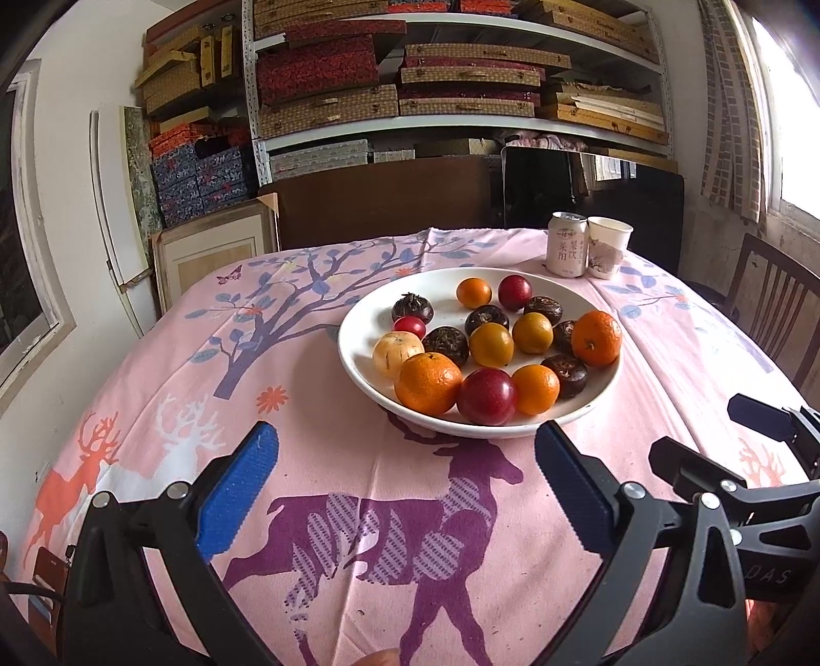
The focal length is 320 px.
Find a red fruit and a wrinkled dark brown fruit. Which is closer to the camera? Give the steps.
Red fruit: at (488, 396), depth ~ 18.2 cm
Wrinkled dark brown fruit: at (570, 371), depth ~ 21.4 cm
Depths: 18.2 < 21.4
Answer: red fruit
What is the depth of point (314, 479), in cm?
19.1
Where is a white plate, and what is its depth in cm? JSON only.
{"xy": [368, 320], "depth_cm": 31.7}
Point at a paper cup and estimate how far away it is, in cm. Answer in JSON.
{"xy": [610, 234], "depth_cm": 36.0}
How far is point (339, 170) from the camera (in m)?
1.043
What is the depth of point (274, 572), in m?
0.133
